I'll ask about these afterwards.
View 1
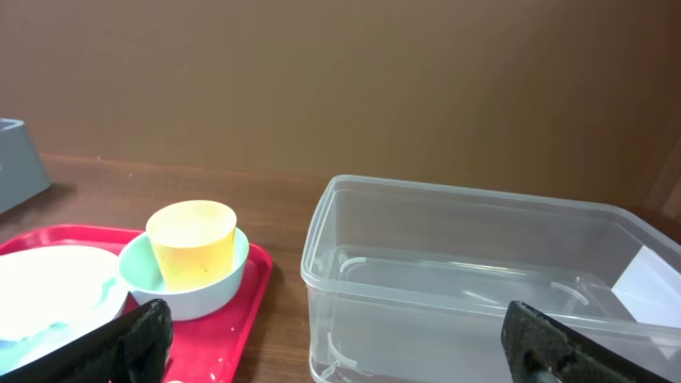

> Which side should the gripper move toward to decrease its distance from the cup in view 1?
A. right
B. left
B
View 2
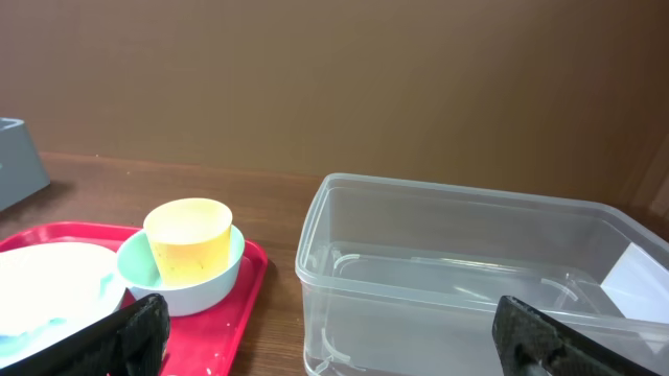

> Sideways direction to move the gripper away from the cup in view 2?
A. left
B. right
B
